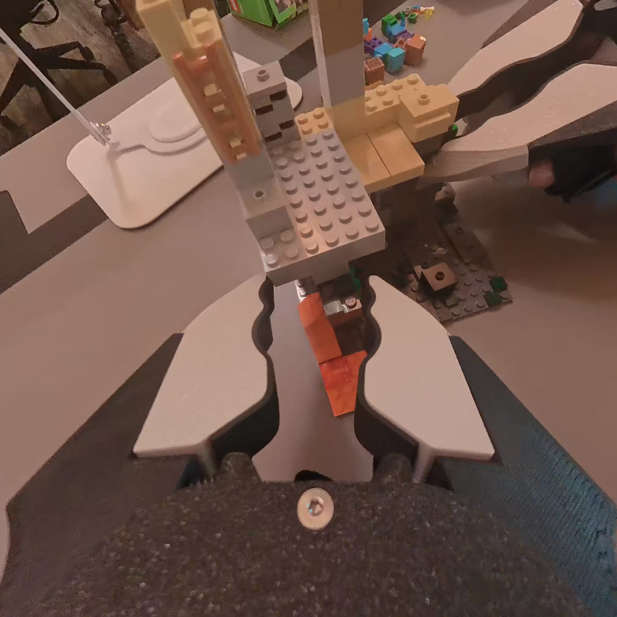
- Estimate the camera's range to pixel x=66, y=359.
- 23.7 cm
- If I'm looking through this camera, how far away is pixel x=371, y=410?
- 7.0 cm
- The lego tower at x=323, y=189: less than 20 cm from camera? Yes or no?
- Yes
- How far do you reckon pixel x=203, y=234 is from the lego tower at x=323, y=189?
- 16.3 cm
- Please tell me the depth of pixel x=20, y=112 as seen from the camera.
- 179.6 cm
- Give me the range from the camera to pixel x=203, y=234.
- 25.9 cm
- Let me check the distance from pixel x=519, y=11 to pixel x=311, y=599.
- 24.7 cm
